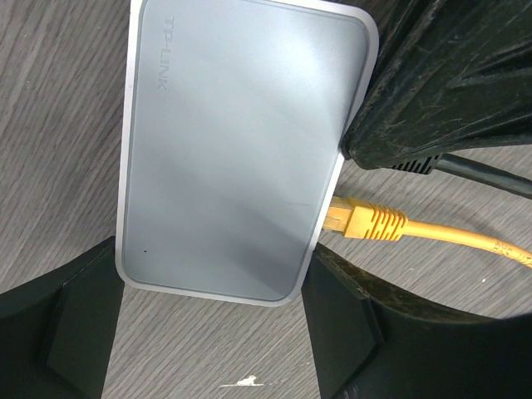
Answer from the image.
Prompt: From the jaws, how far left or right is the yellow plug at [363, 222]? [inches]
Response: That's 2.2 inches right.

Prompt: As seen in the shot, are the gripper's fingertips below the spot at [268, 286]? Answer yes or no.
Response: No.

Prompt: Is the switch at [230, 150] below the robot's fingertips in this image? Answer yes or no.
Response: No.

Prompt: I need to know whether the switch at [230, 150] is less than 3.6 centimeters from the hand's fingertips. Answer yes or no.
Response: No.

